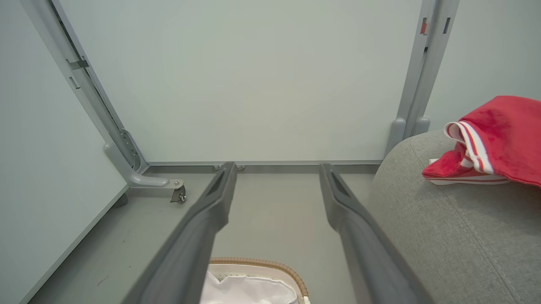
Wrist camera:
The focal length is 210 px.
Query: What's the camera depth reading for pixel (366, 24) (centimetres)?
Result: 46.1 centimetres
Query: Which has the larger depth value, pixel (448, 230) or pixel (244, 278)?
Result: pixel (244, 278)
Query: If you measured straight from pixel (293, 246) to pixel (347, 66) with a ruler, what would you get (centimetres)?
Result: 48.4 centimetres
Query: Of the two, pixel (102, 162) and pixel (347, 66), which one is farther back?
Result: pixel (102, 162)
Query: What's the camera's distance to pixel (293, 246) (centimetres)?
Result: 53.3 centimetres
